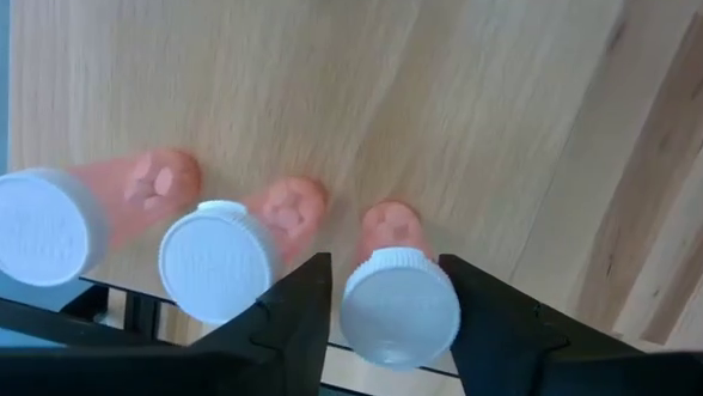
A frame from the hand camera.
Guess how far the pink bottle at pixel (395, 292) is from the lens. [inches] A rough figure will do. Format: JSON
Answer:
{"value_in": 3}
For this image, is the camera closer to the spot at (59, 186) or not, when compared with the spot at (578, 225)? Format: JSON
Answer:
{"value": true}
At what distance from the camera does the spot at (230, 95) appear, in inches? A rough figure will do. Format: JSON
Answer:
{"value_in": 5}
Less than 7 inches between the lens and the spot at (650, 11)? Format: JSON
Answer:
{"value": false}
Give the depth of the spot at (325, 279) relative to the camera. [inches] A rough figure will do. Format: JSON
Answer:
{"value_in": 3}
